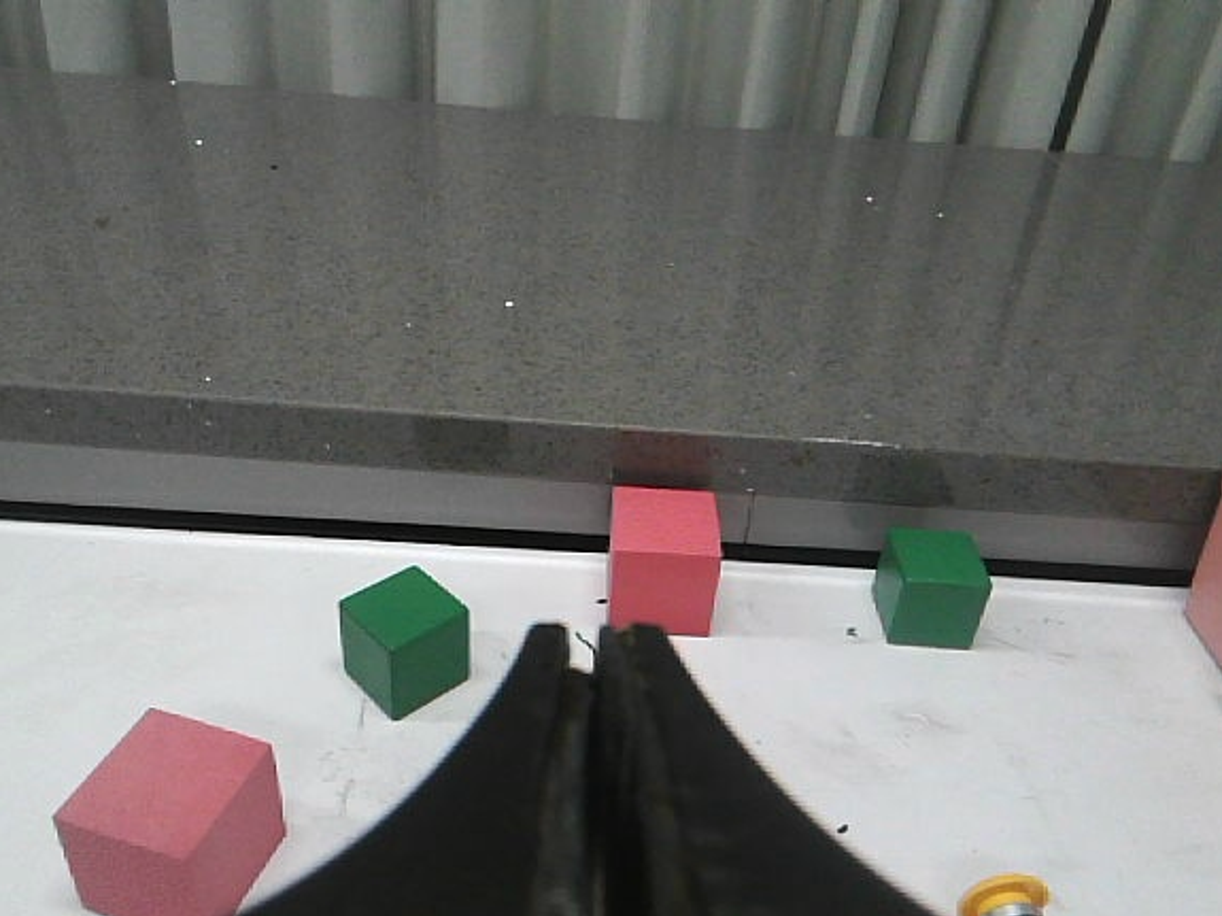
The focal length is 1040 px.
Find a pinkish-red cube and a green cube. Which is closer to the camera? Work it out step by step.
Pinkish-red cube: at (173, 827), depth: about 40.1 cm
Green cube: at (404, 628), depth: about 51.4 cm
Depths: 40.1 < 51.4
Closer: pinkish-red cube
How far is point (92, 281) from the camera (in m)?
0.705
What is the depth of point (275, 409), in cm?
59.7
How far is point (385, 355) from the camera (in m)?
0.650
